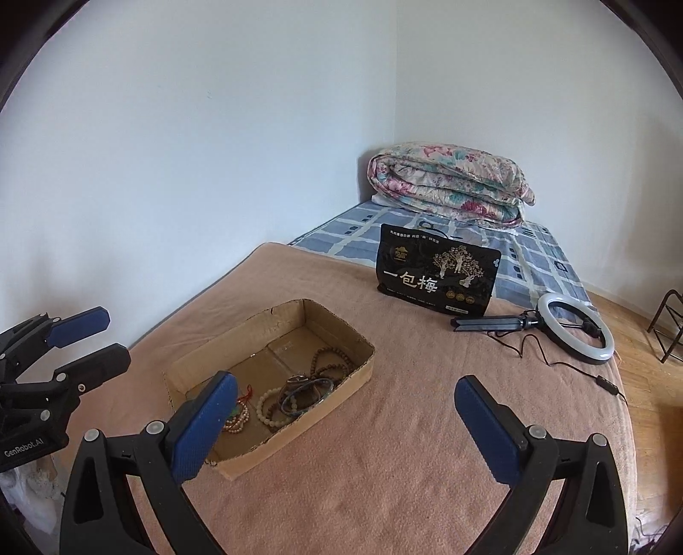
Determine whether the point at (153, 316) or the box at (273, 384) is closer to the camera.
The box at (273, 384)
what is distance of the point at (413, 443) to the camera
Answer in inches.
About 11.3 inches
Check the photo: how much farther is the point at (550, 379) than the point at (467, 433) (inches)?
About 2.2 inches
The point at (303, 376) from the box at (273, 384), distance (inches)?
About 2.2 inches
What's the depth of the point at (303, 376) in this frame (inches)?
About 13.3 inches
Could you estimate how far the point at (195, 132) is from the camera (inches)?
About 15.7 inches
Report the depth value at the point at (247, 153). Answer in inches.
About 21.6 inches
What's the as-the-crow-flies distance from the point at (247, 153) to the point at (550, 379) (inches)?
About 32.1 inches
